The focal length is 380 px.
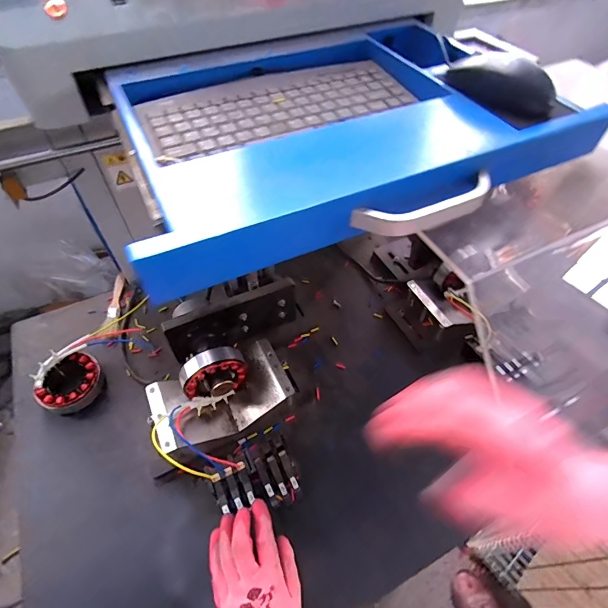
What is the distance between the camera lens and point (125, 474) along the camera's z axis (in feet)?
1.678

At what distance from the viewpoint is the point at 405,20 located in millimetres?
523

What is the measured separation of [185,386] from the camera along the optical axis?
49.7 centimetres

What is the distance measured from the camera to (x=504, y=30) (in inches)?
56.40

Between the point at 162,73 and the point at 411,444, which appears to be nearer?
the point at 411,444

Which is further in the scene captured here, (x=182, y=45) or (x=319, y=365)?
(x=319, y=365)

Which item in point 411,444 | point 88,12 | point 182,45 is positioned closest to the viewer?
point 411,444

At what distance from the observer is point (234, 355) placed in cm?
51.8

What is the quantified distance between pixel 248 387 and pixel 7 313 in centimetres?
156.9

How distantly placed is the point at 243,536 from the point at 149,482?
167 mm

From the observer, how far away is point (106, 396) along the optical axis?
585 millimetres

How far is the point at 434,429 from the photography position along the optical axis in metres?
0.230

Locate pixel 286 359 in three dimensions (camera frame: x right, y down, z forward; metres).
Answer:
(-0.028, 0.090, 0.614)

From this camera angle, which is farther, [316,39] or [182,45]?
[316,39]

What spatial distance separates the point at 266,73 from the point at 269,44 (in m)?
0.034

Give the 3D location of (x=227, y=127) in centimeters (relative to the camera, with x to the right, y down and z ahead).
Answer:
(-7.8, -18.0, 38.8)

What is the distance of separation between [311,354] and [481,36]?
1.943 feet

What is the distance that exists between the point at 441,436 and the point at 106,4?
50.2 cm

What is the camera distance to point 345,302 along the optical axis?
694 mm

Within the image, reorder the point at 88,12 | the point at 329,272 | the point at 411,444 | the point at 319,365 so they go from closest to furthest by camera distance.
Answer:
1. the point at 411,444
2. the point at 88,12
3. the point at 319,365
4. the point at 329,272

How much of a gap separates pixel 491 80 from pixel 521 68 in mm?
26

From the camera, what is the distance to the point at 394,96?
0.434 m

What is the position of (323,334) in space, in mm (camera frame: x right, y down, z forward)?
(33, 51, 654)
